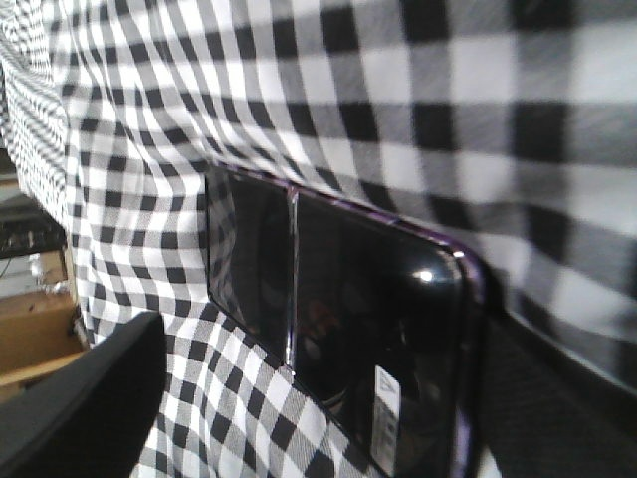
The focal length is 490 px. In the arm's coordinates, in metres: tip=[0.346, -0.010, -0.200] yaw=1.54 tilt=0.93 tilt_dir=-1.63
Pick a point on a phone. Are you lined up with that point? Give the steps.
Phone: at (369, 329)
Going straight down, the gripper lands at: (385, 321)
Gap right in the picture ≈ -0.007 m
Gap up in the picture ≈ -0.006 m
Picture right, in the arm's axes = (cos(yaw), sin(yaw)) = (cos(1.54), sin(1.54)) = (0.031, 1.000)
Picture up, in the arm's axes = (-sin(yaw), cos(yaw)) = (-1.000, 0.031)
Move = gap right · picture right + gap up · picture up = -0.007 · (0.031, 1.000) + (-0.006) · (-1.000, 0.031) = (0.006, -0.007) m
Goal = tip + move = (0.346, -0.010) + (0.006, -0.007) = (0.352, -0.017) m
Distance to move = √(0.006² + (-0.007)²) = 0.009 m
Lined up (within 0.02 m)? 0.009 < 0.02, so yes
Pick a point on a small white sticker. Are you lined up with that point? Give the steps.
Small white sticker: at (385, 397)
Going straight down, the gripper lands at: (385, 321)
Gap right in the picture ≈ 0.003 m
Gap up in the picture ≈ -0.023 m
Picture right, in the arm's axes = (cos(yaw), sin(yaw)) = (cos(1.54), sin(1.54)) = (0.031, 1.000)
Picture up, in the arm's axes = (-sin(yaw), cos(yaw)) = (-1.000, 0.031)
Move = gap right · picture right + gap up · picture up = 0.003 · (0.031, 1.000) + (-0.023) · (-1.000, 0.031) = (0.023, 0.002) m
Goal = tip + move = (0.346, -0.010) + (0.023, 0.002) = (0.369, -0.008) m
Distance to move = √(0.023² + 0.002²) = 0.023 m
Lined up (within 0.02 m)? 0.023 ≥ 0.02, so no
